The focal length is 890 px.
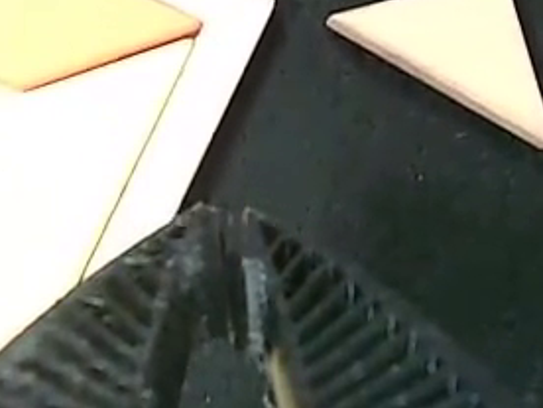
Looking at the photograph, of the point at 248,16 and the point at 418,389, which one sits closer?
the point at 418,389

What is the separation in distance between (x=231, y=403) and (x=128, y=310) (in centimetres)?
6.6

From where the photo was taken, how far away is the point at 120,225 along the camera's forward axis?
16.7 cm

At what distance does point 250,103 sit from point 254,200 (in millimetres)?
19

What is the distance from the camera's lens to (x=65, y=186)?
0.166 meters

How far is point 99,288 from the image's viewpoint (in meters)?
0.118

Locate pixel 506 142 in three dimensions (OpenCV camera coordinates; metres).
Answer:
(0.047, -0.012, 0.176)

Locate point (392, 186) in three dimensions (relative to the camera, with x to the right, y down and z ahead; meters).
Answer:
(0.024, -0.003, 0.174)

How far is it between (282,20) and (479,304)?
0.067 metres

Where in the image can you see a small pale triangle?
(453, 48)

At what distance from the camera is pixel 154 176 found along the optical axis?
0.166m

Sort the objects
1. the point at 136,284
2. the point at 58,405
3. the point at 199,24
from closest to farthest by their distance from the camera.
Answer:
1. the point at 58,405
2. the point at 136,284
3. the point at 199,24

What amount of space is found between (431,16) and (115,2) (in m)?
0.060

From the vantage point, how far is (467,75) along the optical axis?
16.9 centimetres

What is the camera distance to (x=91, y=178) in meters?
0.166

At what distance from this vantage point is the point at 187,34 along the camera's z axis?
16.5 centimetres

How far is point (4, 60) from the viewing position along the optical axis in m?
0.164

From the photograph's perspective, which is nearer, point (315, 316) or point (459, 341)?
point (315, 316)
